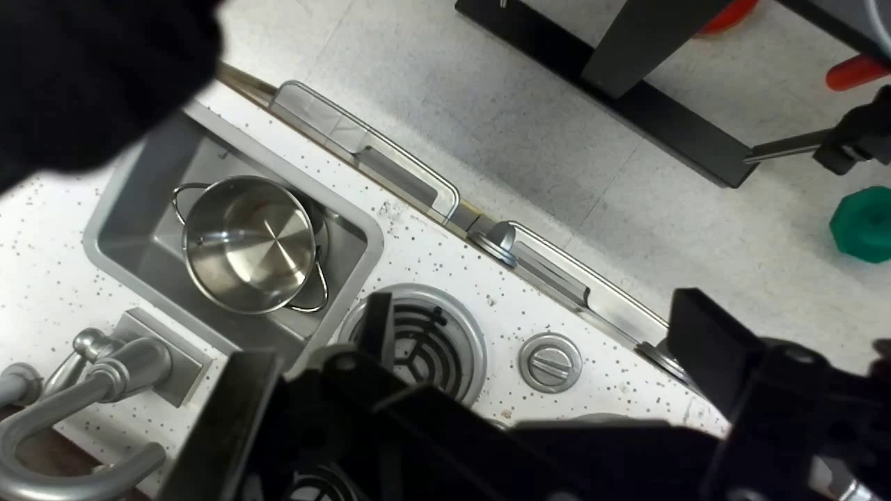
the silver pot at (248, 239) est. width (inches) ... 5
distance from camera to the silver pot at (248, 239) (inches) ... 20
